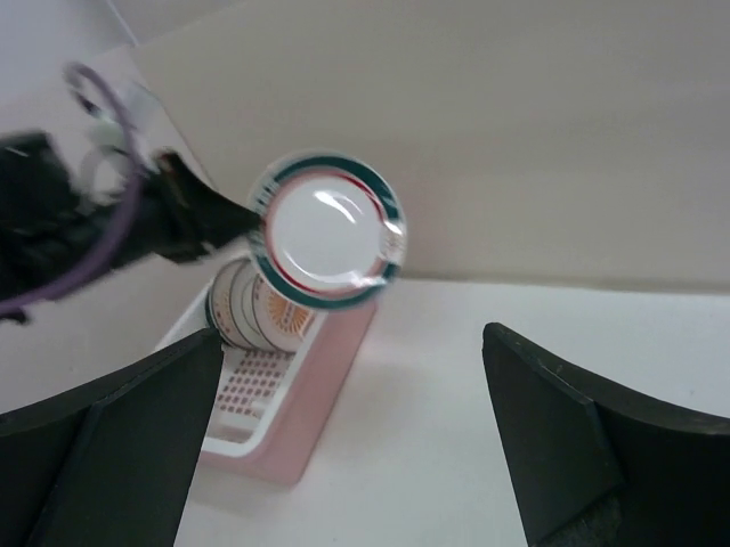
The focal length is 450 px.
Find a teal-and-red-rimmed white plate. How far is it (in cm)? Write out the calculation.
Position in the image: (327, 245)
Opposite edges: (327, 153), (327, 309)
Span in pixels = 309 - 153 = 156 px
Real span: about 17.3 cm
Distance = focal length * real span / span in pixels = 450 * 17.3 / 156 = 49.9 cm
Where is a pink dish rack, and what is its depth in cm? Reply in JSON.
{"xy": [275, 401], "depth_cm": 57.2}
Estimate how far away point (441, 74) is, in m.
0.592
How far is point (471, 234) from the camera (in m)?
0.763
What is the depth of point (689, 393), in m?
0.547
